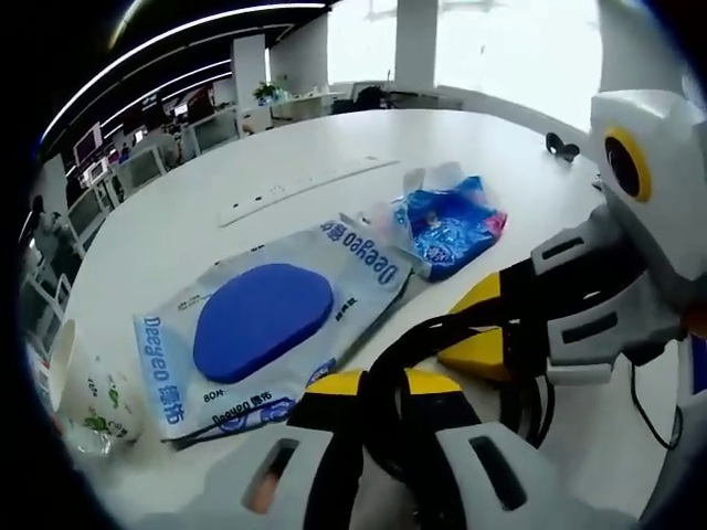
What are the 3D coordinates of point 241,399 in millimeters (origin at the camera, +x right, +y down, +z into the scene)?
(-78, 73, 105)

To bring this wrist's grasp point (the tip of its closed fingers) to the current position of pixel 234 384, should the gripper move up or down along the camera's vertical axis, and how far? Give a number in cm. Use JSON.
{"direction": "down", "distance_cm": 1.9}

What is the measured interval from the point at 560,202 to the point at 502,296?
1.169 ft

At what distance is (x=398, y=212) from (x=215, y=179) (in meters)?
0.395

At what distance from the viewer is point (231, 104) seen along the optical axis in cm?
328.6

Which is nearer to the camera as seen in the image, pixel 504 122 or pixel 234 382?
pixel 234 382

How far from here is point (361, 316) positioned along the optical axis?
144 mm

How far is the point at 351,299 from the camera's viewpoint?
153mm

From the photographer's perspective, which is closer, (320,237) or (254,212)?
(320,237)

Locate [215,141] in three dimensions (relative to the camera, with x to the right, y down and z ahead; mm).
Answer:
(-1329, -1088, 1377)

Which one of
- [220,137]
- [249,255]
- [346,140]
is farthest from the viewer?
[220,137]

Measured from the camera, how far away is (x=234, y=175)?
0.354 metres

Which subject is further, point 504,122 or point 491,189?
point 504,122

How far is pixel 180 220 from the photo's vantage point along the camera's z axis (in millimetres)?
256

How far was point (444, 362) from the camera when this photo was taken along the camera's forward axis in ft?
0.434

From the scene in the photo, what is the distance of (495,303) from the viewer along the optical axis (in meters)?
0.115

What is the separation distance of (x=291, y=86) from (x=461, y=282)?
5910 mm

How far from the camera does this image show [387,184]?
295 mm

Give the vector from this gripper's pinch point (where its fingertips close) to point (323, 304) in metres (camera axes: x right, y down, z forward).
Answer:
(-0.032, -0.030, 0.025)

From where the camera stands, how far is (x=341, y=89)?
9.625 feet

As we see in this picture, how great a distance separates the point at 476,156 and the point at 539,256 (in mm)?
415

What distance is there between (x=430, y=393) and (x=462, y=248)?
0.466ft

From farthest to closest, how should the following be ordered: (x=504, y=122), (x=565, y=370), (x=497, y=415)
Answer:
(x=504, y=122) → (x=497, y=415) → (x=565, y=370)

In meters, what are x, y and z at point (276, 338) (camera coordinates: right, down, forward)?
(-0.061, 0.040, 0.130)

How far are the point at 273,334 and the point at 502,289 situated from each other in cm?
13.8

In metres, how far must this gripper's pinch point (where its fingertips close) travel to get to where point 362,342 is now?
0.022

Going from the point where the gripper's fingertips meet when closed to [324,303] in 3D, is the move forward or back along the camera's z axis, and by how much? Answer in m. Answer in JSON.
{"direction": "forward", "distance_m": 0.026}
